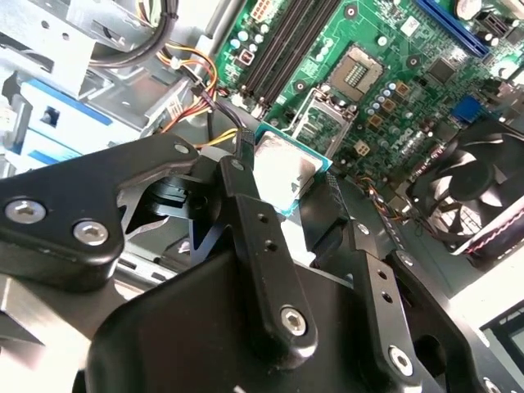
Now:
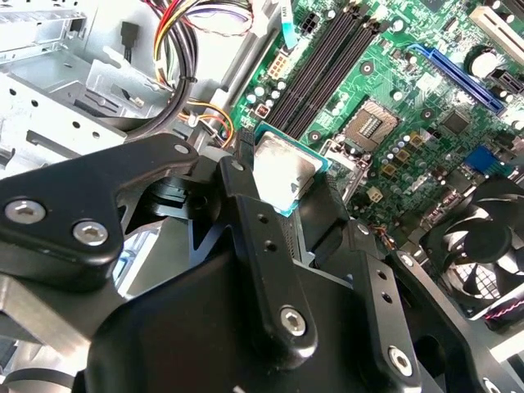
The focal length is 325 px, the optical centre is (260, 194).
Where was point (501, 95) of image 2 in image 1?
[487, 38]
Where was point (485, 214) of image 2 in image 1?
[471, 158]
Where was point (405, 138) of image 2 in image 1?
[391, 86]
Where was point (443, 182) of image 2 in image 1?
[430, 133]
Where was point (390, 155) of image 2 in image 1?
[376, 105]
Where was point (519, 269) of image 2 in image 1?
[501, 203]
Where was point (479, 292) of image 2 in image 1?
[462, 230]
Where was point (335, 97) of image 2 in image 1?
[319, 44]
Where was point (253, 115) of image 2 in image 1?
[237, 63]
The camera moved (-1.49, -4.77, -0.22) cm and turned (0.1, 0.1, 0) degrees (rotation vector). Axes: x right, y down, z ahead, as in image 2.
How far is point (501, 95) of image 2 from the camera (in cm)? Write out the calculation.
Match in image 1: (487, 38)
Lens distortion: small
Without the rotation = (487, 38) rotated by (-0.1, -0.1, 0) degrees = (486, 39)
Disparity in y = 39 - 95 = -56 px
Pixels from centre = 39 - 194 = -155 px
Depth = (focal length · move down - pixels from centre · move ahead) / disparity = (325 · (-4.77) - (-155) · (-0.22)) / (-56) = (-1550.25 - 34.1) / (-56) = -1584.35 / (-56) = 28.3 cm
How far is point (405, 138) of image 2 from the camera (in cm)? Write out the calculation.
Match in image 1: (391, 86)
Lens distortion: small
Without the rotation = (391, 86) rotated by (-0.1, -0.1, 0) degrees = (390, 87)
Disparity in y = 87 - 138 = -51 px
Pixels from centre = 87 - 194 = -107 px
Depth = (focal length · move down - pixels from centre · move ahead) / disparity = (325 · (-4.77) - (-107) · (-0.22)) / (-51) = (-1550.25 - 23.54) / (-51) = -1573.79 / (-51) = 30.9 cm
